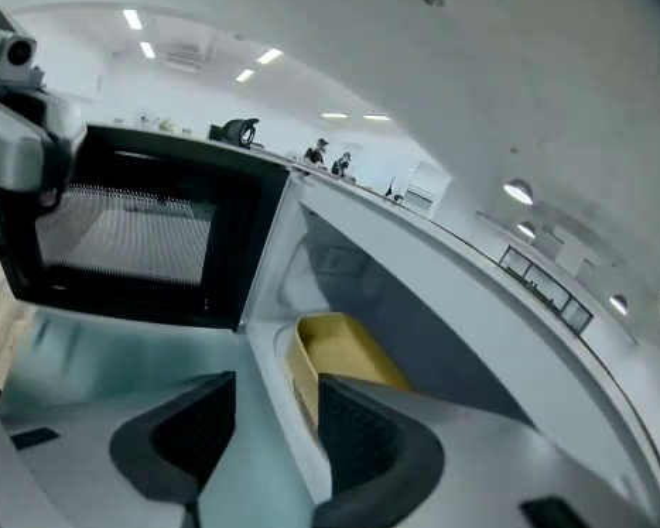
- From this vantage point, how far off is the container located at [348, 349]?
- 28.9 cm
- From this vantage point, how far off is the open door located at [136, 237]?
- 18.1 cm
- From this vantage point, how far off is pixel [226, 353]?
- 25.5 cm
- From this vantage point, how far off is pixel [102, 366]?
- 14.2 cm
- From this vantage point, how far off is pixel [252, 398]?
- 22.1 cm
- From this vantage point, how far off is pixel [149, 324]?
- 21.8 cm
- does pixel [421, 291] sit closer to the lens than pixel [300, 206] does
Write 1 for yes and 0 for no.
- 1
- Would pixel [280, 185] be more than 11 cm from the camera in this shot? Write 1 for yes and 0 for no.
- 1
